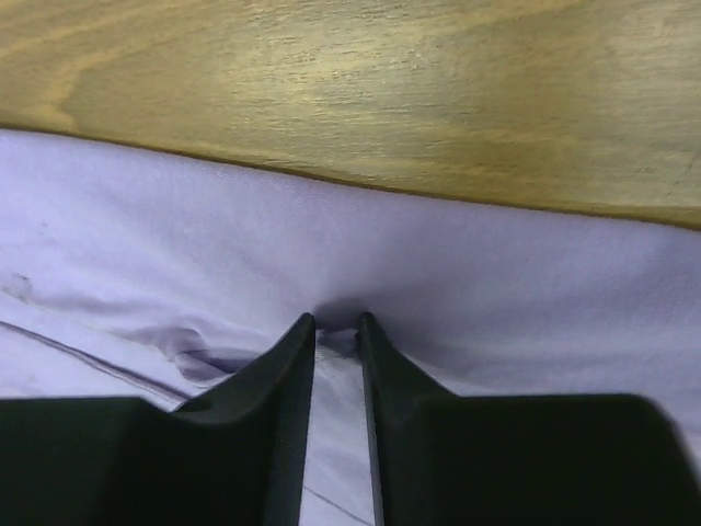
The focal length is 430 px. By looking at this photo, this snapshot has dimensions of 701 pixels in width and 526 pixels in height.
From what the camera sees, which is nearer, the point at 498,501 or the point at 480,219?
the point at 498,501

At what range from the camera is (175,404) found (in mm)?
214

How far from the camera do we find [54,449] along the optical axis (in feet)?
0.103

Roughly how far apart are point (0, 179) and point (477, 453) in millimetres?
229

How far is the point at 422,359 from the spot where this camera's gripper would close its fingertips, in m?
0.033

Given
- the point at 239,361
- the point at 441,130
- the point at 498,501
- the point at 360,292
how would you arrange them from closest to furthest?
the point at 498,501
the point at 441,130
the point at 360,292
the point at 239,361

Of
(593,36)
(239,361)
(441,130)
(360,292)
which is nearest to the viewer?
(593,36)

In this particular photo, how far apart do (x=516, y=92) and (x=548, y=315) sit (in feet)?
0.206

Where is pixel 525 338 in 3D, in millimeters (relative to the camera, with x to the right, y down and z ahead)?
(53, 22, 132)

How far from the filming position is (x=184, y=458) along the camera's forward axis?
0.136ft

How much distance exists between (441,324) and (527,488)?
11.1cm

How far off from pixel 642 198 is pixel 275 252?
0.111 metres

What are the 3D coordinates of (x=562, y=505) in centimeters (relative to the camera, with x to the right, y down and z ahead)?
(1.4, 1.6, 2.9)

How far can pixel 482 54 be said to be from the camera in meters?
0.106

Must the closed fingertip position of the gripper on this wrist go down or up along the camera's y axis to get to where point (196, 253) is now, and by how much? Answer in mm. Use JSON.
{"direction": "up", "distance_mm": 24}

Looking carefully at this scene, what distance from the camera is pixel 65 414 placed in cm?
3.3

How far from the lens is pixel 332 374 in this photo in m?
0.166

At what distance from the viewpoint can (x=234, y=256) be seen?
0.157 meters

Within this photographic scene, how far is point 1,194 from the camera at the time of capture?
18.9 centimetres

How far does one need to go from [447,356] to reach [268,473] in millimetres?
93

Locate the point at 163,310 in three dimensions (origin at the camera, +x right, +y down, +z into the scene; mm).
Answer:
(-83, 20, 186)

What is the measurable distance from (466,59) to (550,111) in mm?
25

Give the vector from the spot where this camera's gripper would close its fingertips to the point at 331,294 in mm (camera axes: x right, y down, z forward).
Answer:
(-2, -10, 1)

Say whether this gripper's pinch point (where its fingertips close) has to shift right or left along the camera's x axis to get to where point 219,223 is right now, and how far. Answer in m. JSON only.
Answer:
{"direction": "left", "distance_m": 0.042}

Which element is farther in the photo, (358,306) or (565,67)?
(358,306)

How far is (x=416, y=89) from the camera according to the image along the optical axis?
11.5 centimetres

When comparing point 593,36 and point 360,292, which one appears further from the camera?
point 360,292
